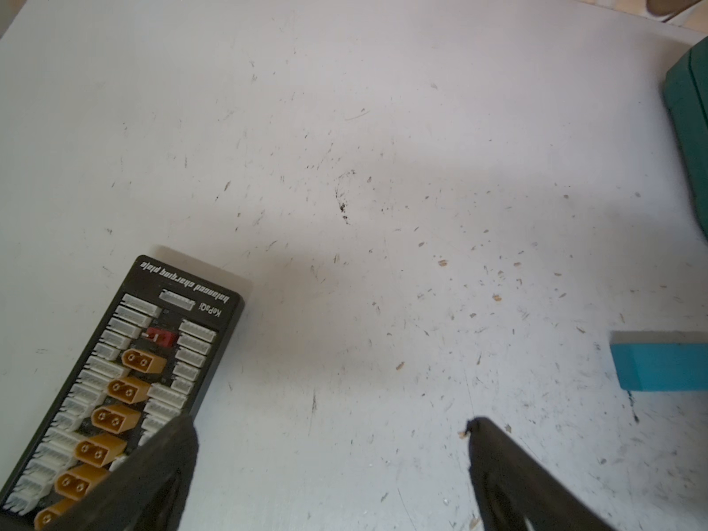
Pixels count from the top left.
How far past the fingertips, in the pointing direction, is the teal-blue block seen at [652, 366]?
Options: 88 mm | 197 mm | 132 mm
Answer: 88 mm
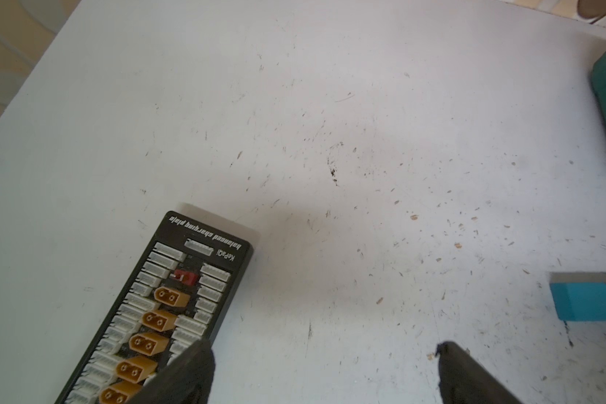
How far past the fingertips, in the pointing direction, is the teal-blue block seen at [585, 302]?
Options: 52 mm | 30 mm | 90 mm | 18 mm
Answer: 90 mm
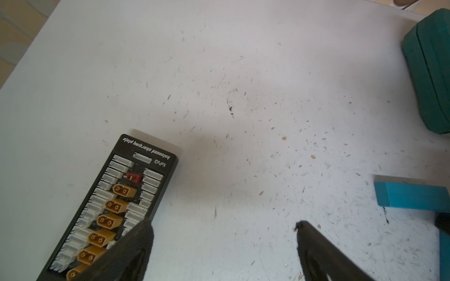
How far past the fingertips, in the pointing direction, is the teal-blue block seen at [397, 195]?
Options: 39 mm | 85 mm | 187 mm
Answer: 85 mm
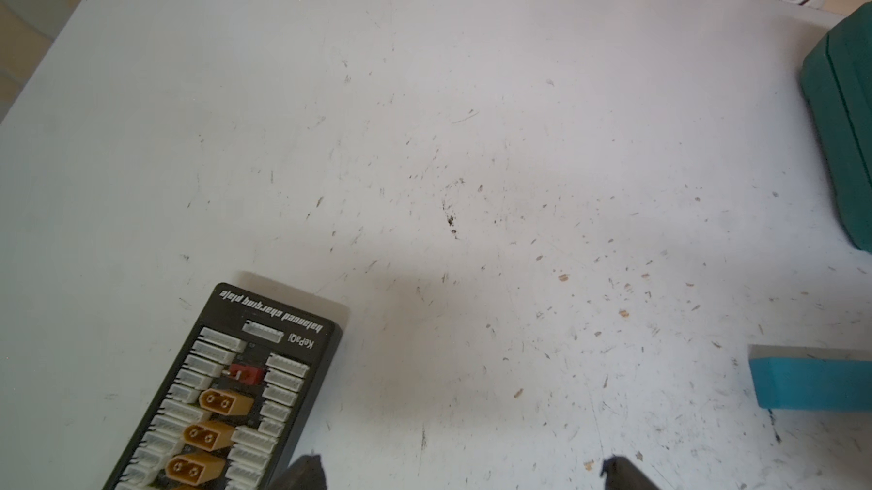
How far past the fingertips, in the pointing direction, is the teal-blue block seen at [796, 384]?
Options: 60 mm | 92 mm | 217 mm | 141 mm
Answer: 92 mm
